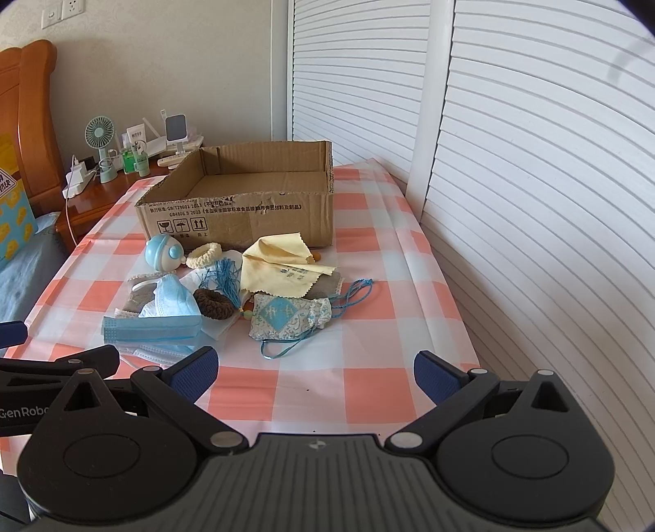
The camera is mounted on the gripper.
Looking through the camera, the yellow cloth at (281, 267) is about 33 centimeters away.
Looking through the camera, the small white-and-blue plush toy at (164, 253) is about 32 centimeters away.
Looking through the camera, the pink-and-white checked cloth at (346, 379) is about 24 centimeters away.
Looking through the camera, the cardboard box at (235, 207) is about 33 centimeters away.
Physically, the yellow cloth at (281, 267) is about 10 centimeters in length.
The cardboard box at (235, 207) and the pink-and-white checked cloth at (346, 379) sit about 22 centimeters from each other.
